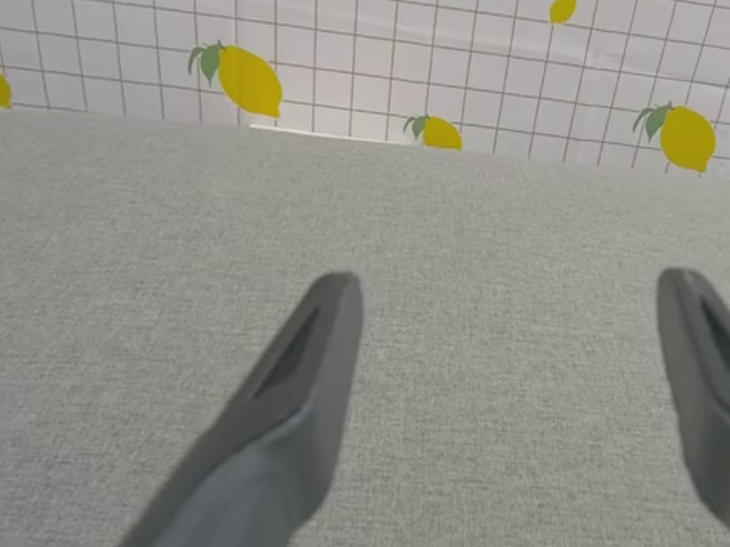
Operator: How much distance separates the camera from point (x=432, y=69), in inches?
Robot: 37.9
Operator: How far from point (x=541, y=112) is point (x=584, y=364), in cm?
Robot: 73.9
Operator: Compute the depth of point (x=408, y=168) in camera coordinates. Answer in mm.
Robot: 460
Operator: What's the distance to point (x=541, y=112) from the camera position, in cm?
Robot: 97.6
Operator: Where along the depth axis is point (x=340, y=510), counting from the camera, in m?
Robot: 0.246
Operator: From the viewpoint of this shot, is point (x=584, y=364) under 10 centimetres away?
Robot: no
